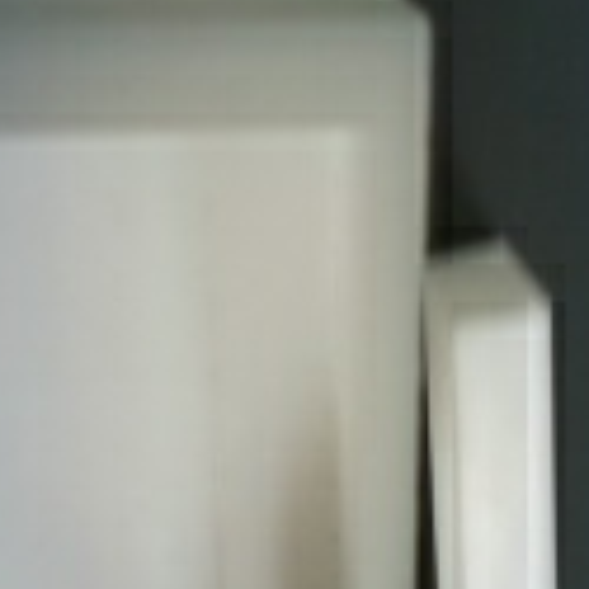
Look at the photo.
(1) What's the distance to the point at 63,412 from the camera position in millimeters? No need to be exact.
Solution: Approximately 140 mm.
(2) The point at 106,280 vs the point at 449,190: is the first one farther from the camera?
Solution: No.
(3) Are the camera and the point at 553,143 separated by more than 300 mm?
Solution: No.
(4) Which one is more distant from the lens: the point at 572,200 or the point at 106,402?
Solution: The point at 572,200, I'd say.
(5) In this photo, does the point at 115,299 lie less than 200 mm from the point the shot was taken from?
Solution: Yes.
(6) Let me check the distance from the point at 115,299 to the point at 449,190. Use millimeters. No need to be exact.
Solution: Roughly 83 mm in a straight line.
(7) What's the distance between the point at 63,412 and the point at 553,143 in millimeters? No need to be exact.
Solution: Close to 118 mm.
